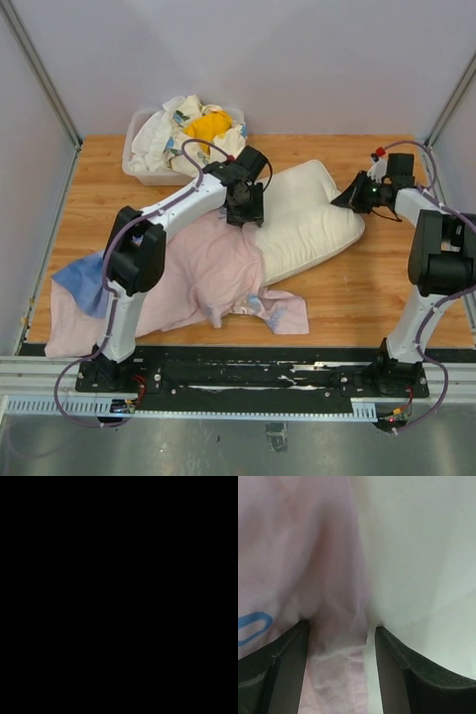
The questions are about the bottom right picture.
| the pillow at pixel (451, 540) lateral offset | Right 53 mm |
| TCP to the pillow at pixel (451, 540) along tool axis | 17 mm |
